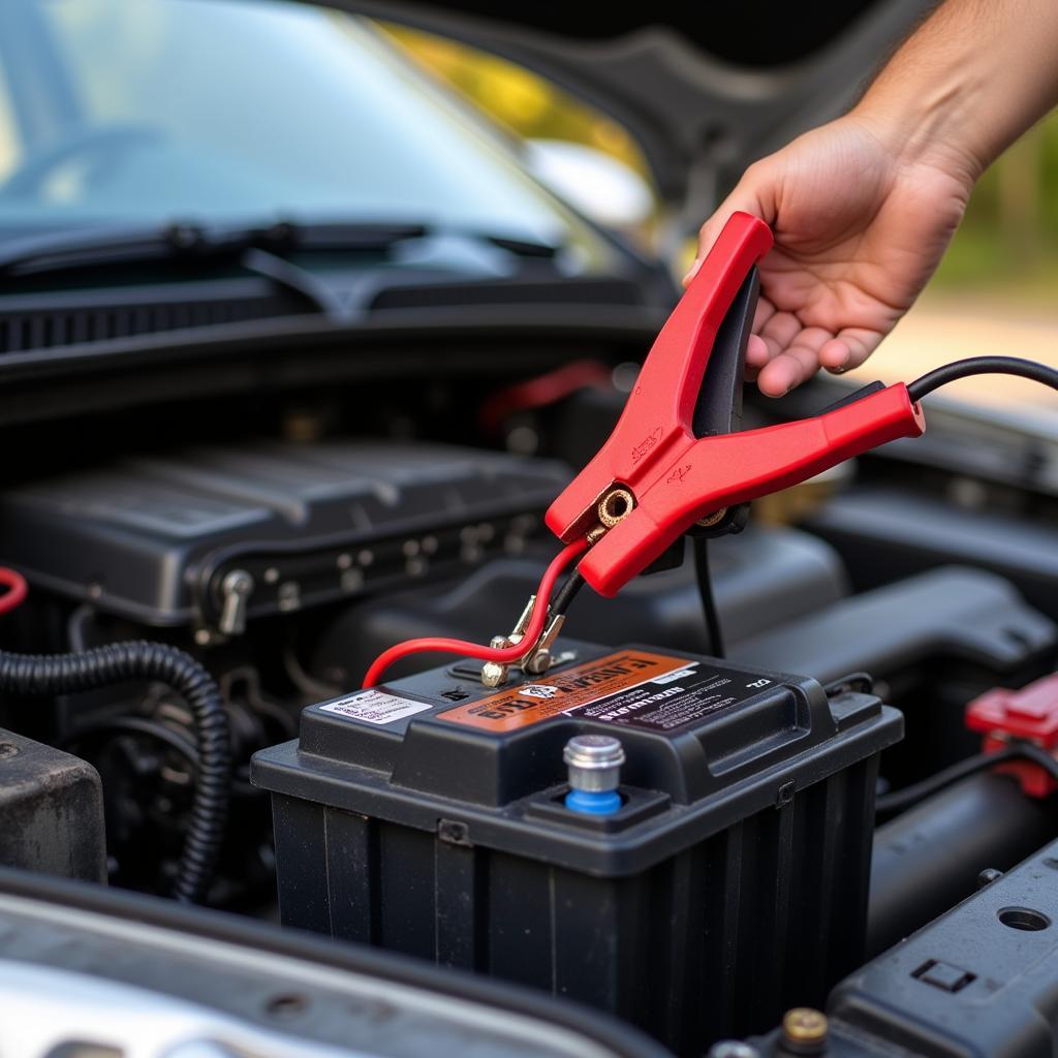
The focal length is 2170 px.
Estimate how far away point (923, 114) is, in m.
1.020
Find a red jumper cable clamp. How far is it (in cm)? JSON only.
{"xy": [698, 429], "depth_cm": 91.6}
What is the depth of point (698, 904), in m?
0.838
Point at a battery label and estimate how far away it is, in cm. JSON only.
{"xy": [618, 695], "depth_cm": 87.8}
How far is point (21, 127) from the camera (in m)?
1.311
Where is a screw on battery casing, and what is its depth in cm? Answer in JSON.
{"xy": [593, 774], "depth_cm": 79.5}
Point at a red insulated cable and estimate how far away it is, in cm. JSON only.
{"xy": [478, 649], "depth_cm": 89.4}
